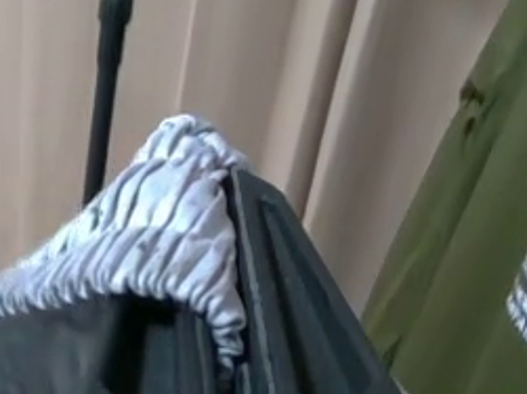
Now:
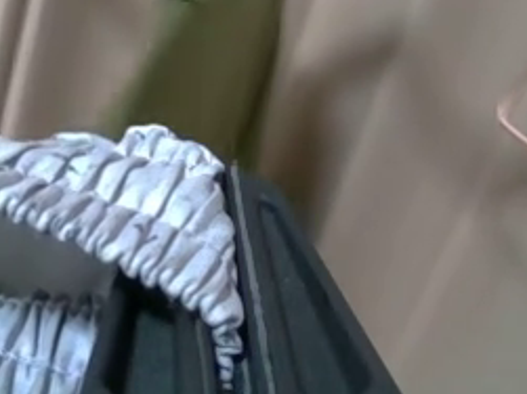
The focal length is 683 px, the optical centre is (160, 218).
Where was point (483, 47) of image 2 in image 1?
out of view
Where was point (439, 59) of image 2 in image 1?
out of view
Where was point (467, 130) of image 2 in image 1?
out of view
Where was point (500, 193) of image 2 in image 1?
out of view
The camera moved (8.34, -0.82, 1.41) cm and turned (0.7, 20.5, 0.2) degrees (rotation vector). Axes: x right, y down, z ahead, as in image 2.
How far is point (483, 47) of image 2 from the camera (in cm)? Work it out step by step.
In image 1: out of view, so can't triangulate
Estimated depth: about 56.5 cm
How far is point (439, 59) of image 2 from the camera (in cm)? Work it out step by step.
In image 1: out of view, so can't triangulate
Estimated depth: about 57.9 cm
